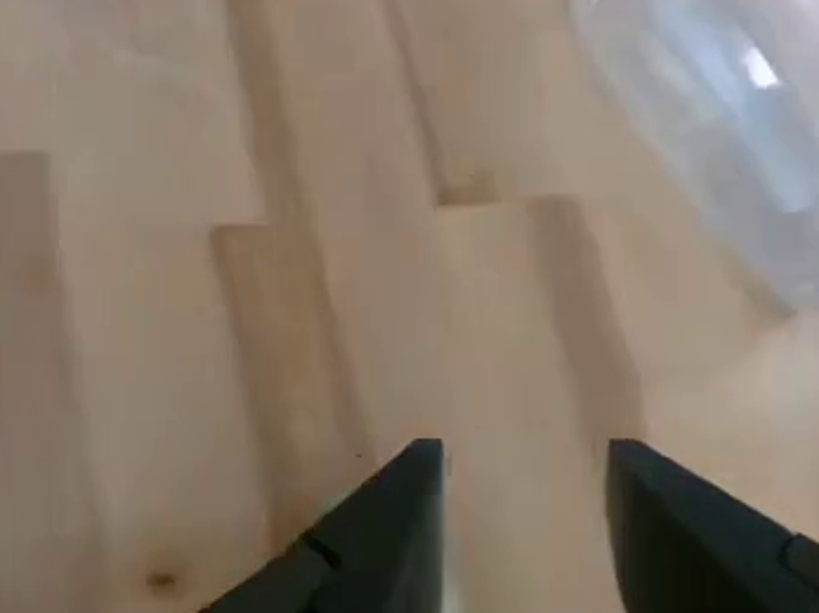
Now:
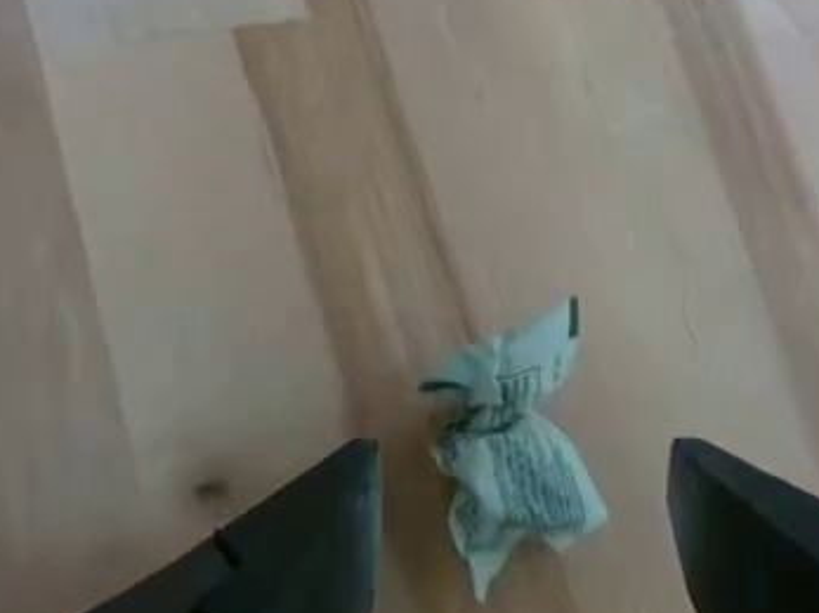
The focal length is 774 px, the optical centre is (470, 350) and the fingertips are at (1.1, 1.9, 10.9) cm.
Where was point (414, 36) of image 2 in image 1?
[344, 240]
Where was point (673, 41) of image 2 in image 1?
[541, 253]
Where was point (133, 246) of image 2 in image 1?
[118, 382]
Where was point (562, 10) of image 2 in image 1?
[456, 226]
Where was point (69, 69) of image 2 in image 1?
[83, 249]
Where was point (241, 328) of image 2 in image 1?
[194, 453]
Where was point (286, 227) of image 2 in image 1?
[235, 379]
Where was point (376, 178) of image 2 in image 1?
[306, 346]
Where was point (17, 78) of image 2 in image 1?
[42, 254]
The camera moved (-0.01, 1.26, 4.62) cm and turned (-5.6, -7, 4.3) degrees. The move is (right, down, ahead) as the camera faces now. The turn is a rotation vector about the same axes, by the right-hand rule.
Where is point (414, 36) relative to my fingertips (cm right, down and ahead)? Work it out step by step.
In image 1: (344, 240)
Lens distortion: small
With the camera's turn undone = (344, 240) rotated by (5.6, 7, -4.3) degrees = (427, 170)
Shift in y = 170 − 36 = 134 px
Pixels from centre = 170 − 350 = -180 px
Depth = (focal length × move down − pixels from centre × move ahead) / shift = (774 × 1.26 − (-180) × 4.62) / 134 = (975.24 − (-831.6)) / 134 = 1806.84 / 134 = 13.5 cm
Right of the camera = (x − centre x) × depth / focal length = (414 − 470) × 13.5 / 774 = -1.0 cm
Down from the camera = (y − centre y) × depth / focal length = (36 − 350) × 13.5 / 774 = -5.5 cm
From the fingertips = (right, down, depth) − fingertips = (-1.0, -5.5, 13.5) − (1.1, 1.9, 10.9) = (-2.1, -7.4, 2.6) cm
Between the fingers? no
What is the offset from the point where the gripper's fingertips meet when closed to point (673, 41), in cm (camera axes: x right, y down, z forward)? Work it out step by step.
In image 1: (541, 253)
Lens distortion: small
With the camera's turn undone = (541, 253) rotated by (5.6, 7, -4.3) degrees = (629, 163)
Shift in y = 163 − 41 = 122 px
Pixels from centre = 163 − 350 = -187 px
Depth = (focal length × move down − pixels from centre × move ahead) / shift = (774 × 1.26 − (-187) × 4.62) / 122 = (975.24 − (-863.94)) / 122 = 1839.18 / 122 = 15.1 cm
Right of the camera = (x − centre x) × depth / focal length = (673 − 470) × 15.1 / 774 = 4.0 cm
Down from the camera = (y − centre y) × depth / focal length = (41 − 350) × 15.1 / 774 = -6.0 cm
From the fingertips = (right, down, depth) − fingertips = (4.0, -6.0, 15.1) − (1.1, 1.9, 10.9) = (2.9, -7.9, 4.2) cm
Between the fingers? no
